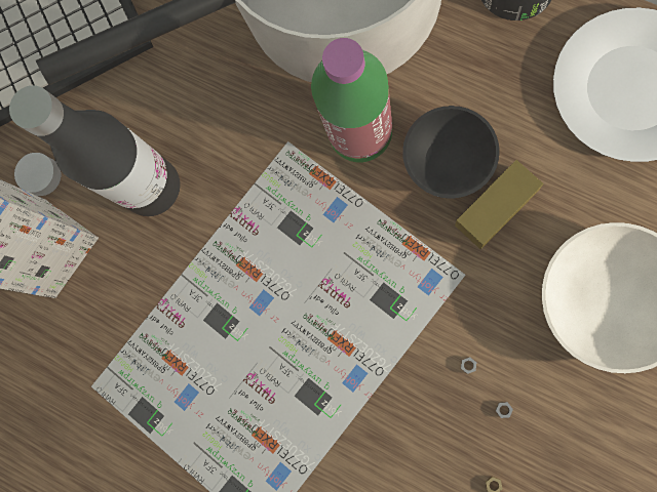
Work out how far the bottle at (x=353, y=100) is from the block at (x=498, y=204).
Approximately 17.4 cm.

Farther one, the bottle at (x=353, y=100) or the block at (x=498, y=204)?
It's the block.

what is distance between the spot at (x=46, y=177) and the spot at (x=510, y=287)
Around 45.1 cm.

